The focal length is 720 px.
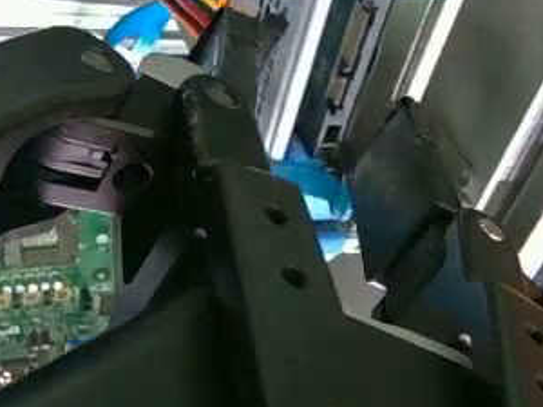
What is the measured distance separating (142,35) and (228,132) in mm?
122

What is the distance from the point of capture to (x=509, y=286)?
0.379 feet

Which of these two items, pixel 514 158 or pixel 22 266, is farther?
pixel 22 266

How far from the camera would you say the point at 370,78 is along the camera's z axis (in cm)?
22.3

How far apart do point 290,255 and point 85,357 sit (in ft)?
0.089

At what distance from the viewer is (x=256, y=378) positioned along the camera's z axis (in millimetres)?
71

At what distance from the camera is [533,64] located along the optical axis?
0.259m

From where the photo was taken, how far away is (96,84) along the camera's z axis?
0.110 meters

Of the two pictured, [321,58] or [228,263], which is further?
[321,58]

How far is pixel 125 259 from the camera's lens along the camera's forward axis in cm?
11.9

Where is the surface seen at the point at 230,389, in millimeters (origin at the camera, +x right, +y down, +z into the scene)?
(-4, 19, 76)

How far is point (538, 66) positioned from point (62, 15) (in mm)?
219

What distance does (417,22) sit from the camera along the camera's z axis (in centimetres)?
21.3

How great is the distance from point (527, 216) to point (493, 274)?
16.4cm

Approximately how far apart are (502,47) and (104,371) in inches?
9.44

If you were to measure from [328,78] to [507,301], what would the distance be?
0.131 meters

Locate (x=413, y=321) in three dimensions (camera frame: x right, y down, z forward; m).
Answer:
(0.023, 0.019, 0.119)

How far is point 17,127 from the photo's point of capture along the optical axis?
3.64 inches

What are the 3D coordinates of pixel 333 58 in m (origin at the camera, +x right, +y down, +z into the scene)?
(0.019, -0.045, 0.220)

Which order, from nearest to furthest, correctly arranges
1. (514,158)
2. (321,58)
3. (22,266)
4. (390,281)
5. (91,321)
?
(390,281), (321,58), (514,158), (22,266), (91,321)

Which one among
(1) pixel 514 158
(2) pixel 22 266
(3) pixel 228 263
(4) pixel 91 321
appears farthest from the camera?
(4) pixel 91 321

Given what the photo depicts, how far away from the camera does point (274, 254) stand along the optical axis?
8.7 cm

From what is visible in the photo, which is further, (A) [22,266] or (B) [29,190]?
(A) [22,266]
